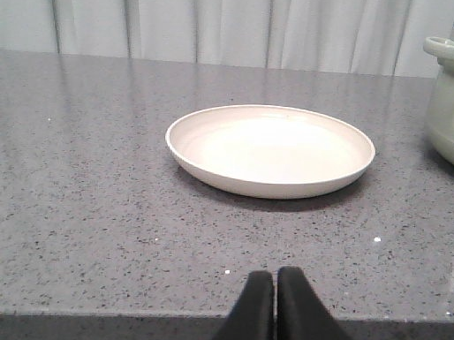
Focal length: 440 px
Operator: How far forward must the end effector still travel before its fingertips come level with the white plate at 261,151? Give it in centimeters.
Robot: 32.3 cm.
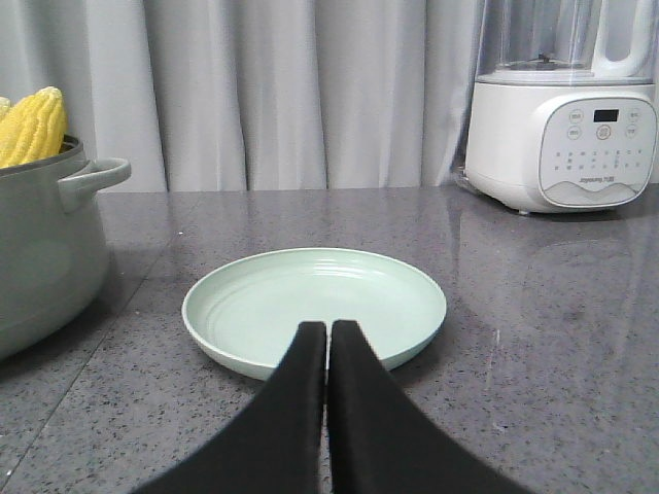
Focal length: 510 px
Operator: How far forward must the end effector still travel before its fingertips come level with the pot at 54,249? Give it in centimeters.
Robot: 22.7 cm.
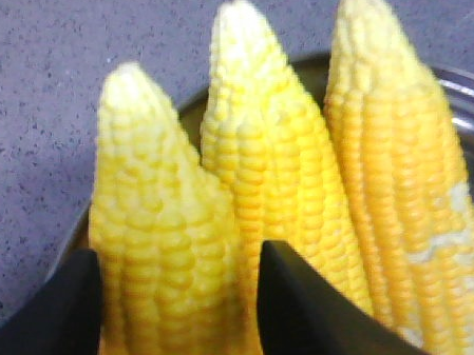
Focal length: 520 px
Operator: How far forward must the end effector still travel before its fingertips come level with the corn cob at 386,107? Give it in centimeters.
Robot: 5.4 cm.
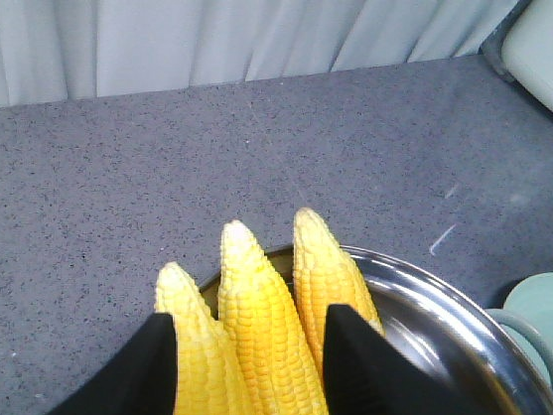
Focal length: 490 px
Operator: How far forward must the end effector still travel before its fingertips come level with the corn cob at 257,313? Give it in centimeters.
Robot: 11.0 cm.
